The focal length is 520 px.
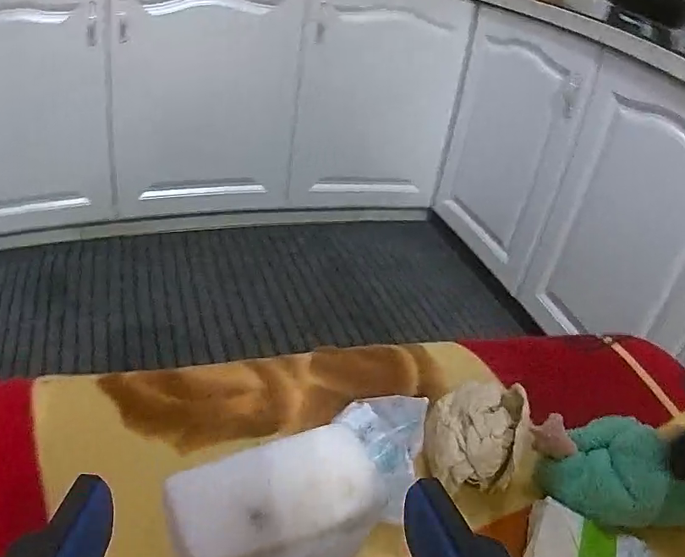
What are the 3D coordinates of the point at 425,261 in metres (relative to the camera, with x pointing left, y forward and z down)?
(-0.232, 1.442, -0.051)

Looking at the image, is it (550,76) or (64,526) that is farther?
(550,76)

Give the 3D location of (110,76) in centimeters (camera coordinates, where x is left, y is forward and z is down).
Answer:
(50.4, 104.8, -48.2)

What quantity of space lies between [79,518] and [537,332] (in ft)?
4.091

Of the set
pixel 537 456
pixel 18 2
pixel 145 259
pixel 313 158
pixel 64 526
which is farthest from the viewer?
pixel 313 158

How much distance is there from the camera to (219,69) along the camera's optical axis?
3.754 feet

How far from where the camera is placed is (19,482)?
188mm

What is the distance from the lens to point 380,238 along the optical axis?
1.499 meters

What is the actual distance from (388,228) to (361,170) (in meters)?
0.202

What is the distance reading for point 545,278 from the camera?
1.175 m

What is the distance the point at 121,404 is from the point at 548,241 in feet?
3.619

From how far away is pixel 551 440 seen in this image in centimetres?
22.8

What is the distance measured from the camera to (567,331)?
109.9 centimetres

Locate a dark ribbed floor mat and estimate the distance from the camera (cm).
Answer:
(198, 299), 113.8 cm

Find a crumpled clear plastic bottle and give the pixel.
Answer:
(388,434)

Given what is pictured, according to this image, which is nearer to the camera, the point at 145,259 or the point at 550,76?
the point at 550,76

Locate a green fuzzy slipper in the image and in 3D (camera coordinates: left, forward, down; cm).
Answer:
(625,477), at (-13.7, 20.7, 8.5)

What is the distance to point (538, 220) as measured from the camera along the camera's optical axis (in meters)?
1.179

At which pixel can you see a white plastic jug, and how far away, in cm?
(274, 527), 11.4 cm

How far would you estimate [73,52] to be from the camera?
0.977m

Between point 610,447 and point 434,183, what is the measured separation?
140.8 cm
